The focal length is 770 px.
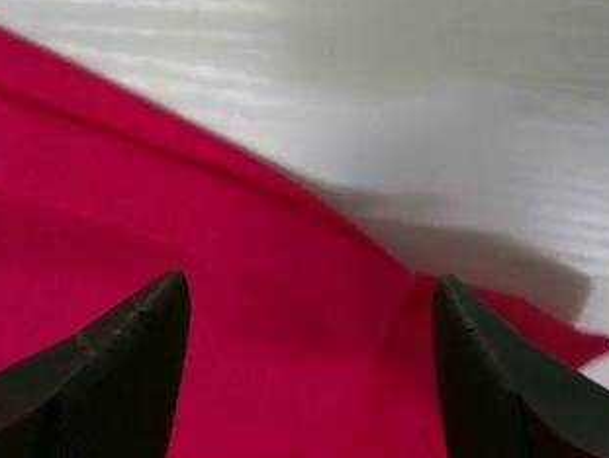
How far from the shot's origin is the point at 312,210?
0.194m

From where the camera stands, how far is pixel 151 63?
18.3 cm

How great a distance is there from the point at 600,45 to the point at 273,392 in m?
0.122

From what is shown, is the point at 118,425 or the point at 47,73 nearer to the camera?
the point at 118,425

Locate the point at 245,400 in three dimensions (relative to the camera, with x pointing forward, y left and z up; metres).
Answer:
(0.214, 0.016, -0.047)

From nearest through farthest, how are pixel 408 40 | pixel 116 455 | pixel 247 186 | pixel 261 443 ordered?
pixel 116 455 → pixel 408 40 → pixel 247 186 → pixel 261 443

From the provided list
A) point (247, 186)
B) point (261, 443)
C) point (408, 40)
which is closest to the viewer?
point (408, 40)

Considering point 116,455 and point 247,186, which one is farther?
point 247,186

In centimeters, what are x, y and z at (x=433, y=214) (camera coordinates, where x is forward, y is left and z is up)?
(19.2, -3.2, 0.4)

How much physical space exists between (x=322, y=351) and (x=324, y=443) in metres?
0.031

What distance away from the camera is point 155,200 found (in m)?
0.196

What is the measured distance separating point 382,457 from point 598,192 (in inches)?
3.57

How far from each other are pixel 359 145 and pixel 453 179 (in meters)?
0.024

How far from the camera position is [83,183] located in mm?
196

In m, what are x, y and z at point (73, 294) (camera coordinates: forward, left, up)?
(0.205, 0.060, -0.017)

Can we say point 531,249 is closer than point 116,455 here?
No

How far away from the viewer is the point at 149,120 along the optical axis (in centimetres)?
18.9

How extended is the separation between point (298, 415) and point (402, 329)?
4.0cm

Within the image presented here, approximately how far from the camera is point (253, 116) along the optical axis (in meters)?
0.186

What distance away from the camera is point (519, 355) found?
0.100m

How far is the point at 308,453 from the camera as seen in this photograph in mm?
221

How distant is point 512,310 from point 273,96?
8.2cm

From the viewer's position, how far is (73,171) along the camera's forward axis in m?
0.195
